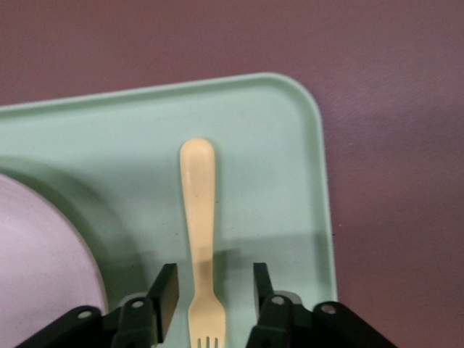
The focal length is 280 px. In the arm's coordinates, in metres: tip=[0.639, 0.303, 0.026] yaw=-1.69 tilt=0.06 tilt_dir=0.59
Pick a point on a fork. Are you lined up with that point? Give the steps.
Fork: at (199, 211)
Going straight down, the gripper lands at: (218, 263)
Offset right in the picture: about -0.010 m
Offset up in the picture: about 0.037 m
Picture right, in the arm's axes = (cos(yaw), sin(yaw)) = (cos(-1.69), sin(-1.69)) = (-0.119, -0.993)
Picture up, in the arm's axes = (-sin(yaw), cos(yaw)) = (0.993, -0.119)
Move = offset right * picture right + offset up * picture up = -0.010 * (-0.119, -0.993) + 0.037 * (0.993, -0.119) = (0.038, 0.006) m
Target = tip + move = (0.639, 0.303) + (0.038, 0.006) = (0.677, 0.309) m
Length of the move = sqrt(0.038^2 + 0.006^2) = 0.038 m
Lined up (within 0.02 m)? 0.038 >= 0.02, so no
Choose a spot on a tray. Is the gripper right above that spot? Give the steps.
Tray: at (268, 167)
Going straight down, the gripper lands at: (218, 263)
Offset right in the picture: about 0.034 m
Offset up in the picture: about 0.063 m
Picture right, in the arm's axes = (cos(yaw), sin(yaw)) = (cos(-1.69), sin(-1.69)) = (-0.119, -0.993)
Picture up, in the arm's axes = (-sin(yaw), cos(yaw)) = (0.993, -0.119)
Move = offset right * picture right + offset up * picture up = 0.034 * (-0.119, -0.993) + 0.063 * (0.993, -0.119) = (0.059, -0.041) m
Target = tip + move = (0.639, 0.303) + (0.059, -0.041) = (0.698, 0.262) m
Length of the move = sqrt(0.059^2 + (-0.041)^2) = 0.072 m
Lined up (within 0.02 m)? 0.072 >= 0.02, so no
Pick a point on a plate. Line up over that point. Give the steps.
Plate: at (36, 268)
Going straight down, the gripper lands at: (218, 263)
Offset right in the picture: about -0.121 m
Offset up in the picture: about -0.001 m
Picture right, in the arm's axes = (cos(yaw), sin(yaw)) = (cos(-1.69), sin(-1.69)) = (-0.119, -0.993)
Picture up, in the arm's axes = (-sin(yaw), cos(yaw)) = (0.993, -0.119)
Move = offset right * picture right + offset up * picture up = -0.121 * (-0.119, -0.993) + (-0.001) * (0.993, -0.119) = (0.013, 0.120) m
Target = tip + move = (0.639, 0.303) + (0.013, 0.120) = (0.652, 0.423) m
Length of the move = sqrt(0.013^2 + 0.120^2) = 0.121 m
Already lined up (within 0.02 m)? 0.121 >= 0.02, so no
